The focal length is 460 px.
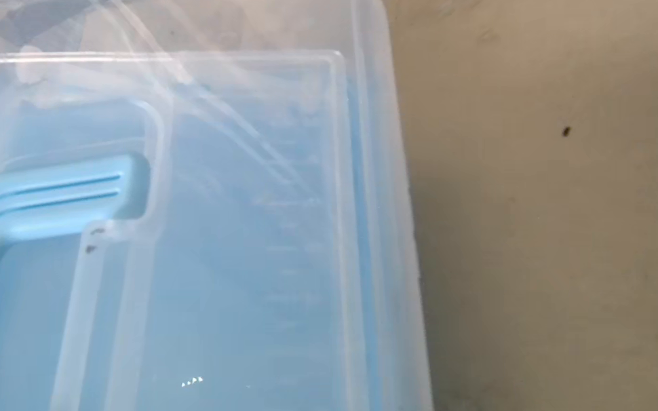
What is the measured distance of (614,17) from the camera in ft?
0.628

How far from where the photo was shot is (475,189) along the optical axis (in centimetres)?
20.1

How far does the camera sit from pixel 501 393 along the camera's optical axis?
173mm

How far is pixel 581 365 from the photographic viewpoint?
0.163 meters

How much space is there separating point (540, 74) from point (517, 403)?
0.382 feet

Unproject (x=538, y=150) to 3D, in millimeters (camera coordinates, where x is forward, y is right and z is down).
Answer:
(192, 76, -20)

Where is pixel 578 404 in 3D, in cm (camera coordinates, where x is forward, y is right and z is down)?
(16.1, 7.4, 5.7)

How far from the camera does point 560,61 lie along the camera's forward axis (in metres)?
0.198

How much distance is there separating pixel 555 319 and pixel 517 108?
0.078 m

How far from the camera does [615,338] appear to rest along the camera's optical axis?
6.34 inches

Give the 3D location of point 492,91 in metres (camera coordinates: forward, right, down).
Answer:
(0.212, 0.066, -0.046)

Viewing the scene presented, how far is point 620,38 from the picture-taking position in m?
0.189

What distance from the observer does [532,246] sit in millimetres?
183

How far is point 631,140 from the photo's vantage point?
176mm
